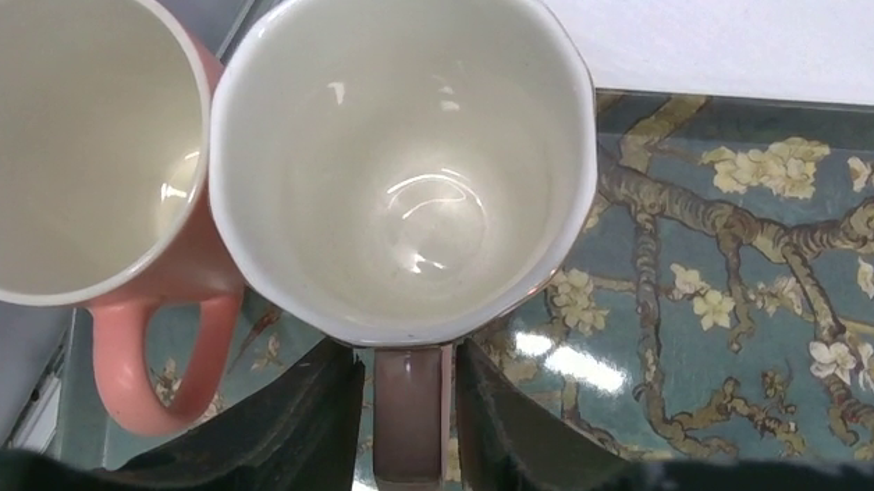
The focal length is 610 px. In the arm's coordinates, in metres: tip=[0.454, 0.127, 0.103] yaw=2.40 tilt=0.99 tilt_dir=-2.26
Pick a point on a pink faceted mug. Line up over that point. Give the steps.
Pink faceted mug: pixel (53, 109)
Spot straight below the gripper: (405, 346)
Offset right in the picture ≈ -0.099 m
Offset up in the picture ≈ 0.065 m
Picture right, in the arm's axes = (cos(yaw), sin(yaw)) = (cos(2.40), sin(2.40)) = (-0.737, 0.675)
Picture up, in the arm's axes = (-sin(yaw), cos(yaw)) = (-0.675, -0.737)
Move = offset right · picture right + offset up · picture up = -0.099 · (-0.737, 0.675) + 0.065 · (-0.675, -0.737) = (0.029, -0.115) m
New position = tip + move = (0.454, 0.127) + (0.029, -0.115) = (0.483, 0.012) m
Length of the move = √(0.029² + (-0.115)²) = 0.119 m
Lined up before moving (within 0.02 m)? 0.119 ≥ 0.02, so no
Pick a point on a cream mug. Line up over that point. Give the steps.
Cream mug: pixel (405, 127)
Spot straight below the gripper: (405, 346)
Offset right in the picture ≈ 0.001 m
Offset up in the picture ≈ 0.052 m
Picture right, in the arm's axes = (cos(yaw), sin(yaw)) = (cos(2.40), sin(2.40)) = (-0.737, 0.675)
Picture up, in the arm's axes = (-sin(yaw), cos(yaw)) = (-0.675, -0.737)
Move = offset right · picture right + offset up · picture up = 0.001 · (-0.737, 0.675) + 0.052 · (-0.675, -0.737) = (-0.036, -0.038) m
New position = tip + move = (0.454, 0.127) + (-0.036, -0.038) = (0.418, 0.089) m
Length of the move = √((-0.036)² + (-0.038)²) = 0.052 m
Lined up before moving (within 0.02 m)? 0.052 ≥ 0.02, so no
